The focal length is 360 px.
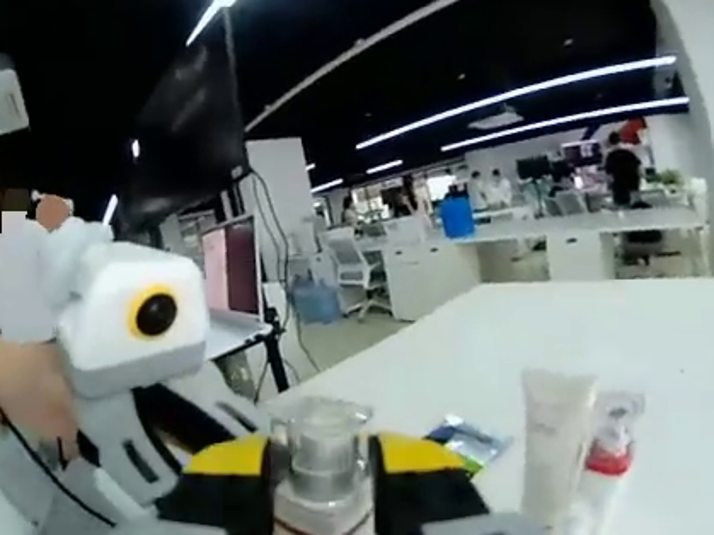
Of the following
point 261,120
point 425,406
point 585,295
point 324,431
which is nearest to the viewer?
point 324,431

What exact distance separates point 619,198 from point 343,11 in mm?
3269

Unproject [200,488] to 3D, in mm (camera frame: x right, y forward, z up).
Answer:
(-36, 67, -52)

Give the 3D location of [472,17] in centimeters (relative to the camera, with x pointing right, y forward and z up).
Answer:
(108.8, 250.6, 222.8)

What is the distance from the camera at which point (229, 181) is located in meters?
0.559

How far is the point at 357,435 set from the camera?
98 millimetres

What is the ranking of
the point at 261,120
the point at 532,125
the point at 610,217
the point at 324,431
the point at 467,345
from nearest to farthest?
the point at 324,431, the point at 467,345, the point at 610,217, the point at 261,120, the point at 532,125

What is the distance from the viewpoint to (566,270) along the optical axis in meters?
2.097

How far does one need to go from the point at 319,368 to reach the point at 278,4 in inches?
111.16

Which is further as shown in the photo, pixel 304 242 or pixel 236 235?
pixel 304 242

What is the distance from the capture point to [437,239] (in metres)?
3.033

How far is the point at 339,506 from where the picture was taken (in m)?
0.092

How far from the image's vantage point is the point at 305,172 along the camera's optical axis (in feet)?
16.482

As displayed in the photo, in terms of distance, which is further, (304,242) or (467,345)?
(304,242)

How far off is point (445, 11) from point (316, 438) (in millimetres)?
3330

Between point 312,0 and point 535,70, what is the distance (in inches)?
113.81

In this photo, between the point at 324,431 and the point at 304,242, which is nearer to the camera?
the point at 324,431

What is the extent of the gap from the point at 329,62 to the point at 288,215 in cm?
222.4

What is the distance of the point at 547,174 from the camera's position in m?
4.379

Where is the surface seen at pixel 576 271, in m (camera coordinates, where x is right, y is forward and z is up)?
(1.460, 2.044, -0.018)

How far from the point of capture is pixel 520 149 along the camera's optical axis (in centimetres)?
483.3

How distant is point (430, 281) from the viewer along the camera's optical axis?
9.799 feet

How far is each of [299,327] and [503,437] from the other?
3.530m
